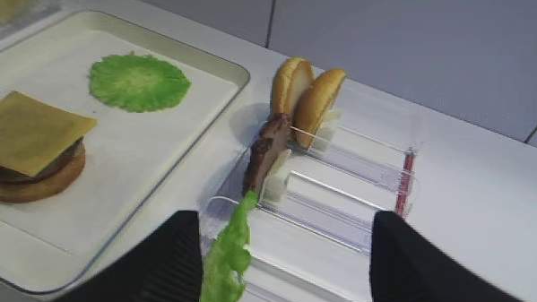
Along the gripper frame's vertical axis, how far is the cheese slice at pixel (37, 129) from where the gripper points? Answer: 6.6 cm down
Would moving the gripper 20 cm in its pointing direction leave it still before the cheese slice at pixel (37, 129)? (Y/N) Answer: Y
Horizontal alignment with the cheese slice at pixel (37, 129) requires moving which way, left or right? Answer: left
